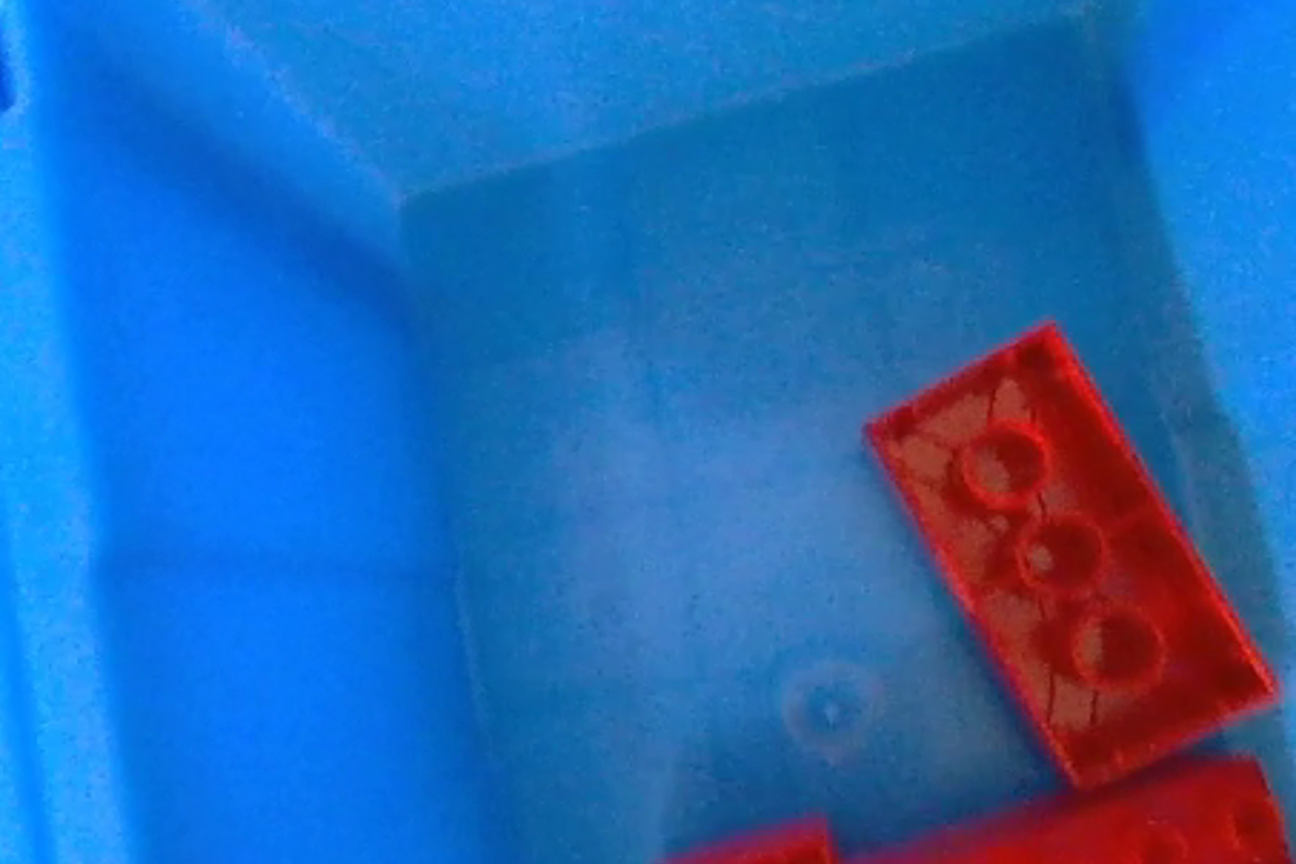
> Does the width of the red lego seen at (x=1108, y=627) fall short of 70 mm? Return a boolean.
true
> On the image's horizontal axis, does the bin seen at (x=270, y=359) fall left or right of the red lego seen at (x=1108, y=627)?
left
> The bin seen at (x=270, y=359) won't move. To reach it, does the red lego seen at (x=1108, y=627) go up or down in the image?
up
